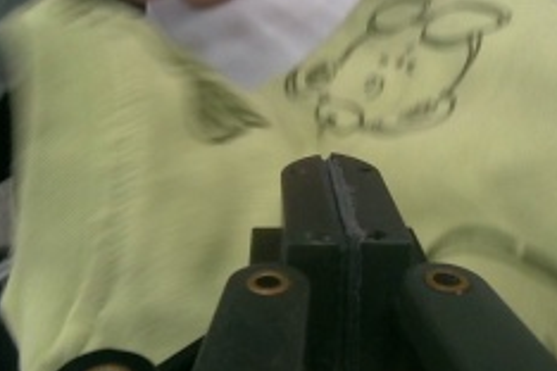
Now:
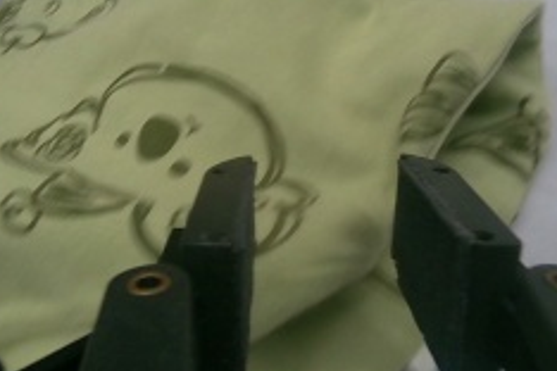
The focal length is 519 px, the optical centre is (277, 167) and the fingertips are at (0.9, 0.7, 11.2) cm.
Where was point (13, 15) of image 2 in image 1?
[327, 80]
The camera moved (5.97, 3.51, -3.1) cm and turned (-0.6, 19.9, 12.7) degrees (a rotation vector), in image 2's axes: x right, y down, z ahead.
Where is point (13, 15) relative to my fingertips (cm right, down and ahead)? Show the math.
Same point in image 1: (327, 80)
Lens distortion: small
Corrected for the turn = (327, 80) rotated by (0.6, -19.9, -12.7) degrees = (123, 83)
Disparity in x = 123 − 13 = 110 px
Pixels from centre = 123 − 277 = -154 px
Depth = (focal length × move right − pixels from centre × move ahead) / disparity = (519 × 5.97 − (-154) × (-3.1)) / 110 = (3098.43 − 477.4) / 110 = 2621.03 / 110 = 23.8 cm
Right of the camera ≈ -12.2 cm
Down from the camera ≈ -7.1 cm
From the fingertips = (right, down, depth) − fingertips = (-12.2, -7.1, 23.8) − (0.9, 0.7, 11.2) = (-13.1, -7.8, 12.6) cm
Between the fingers? no
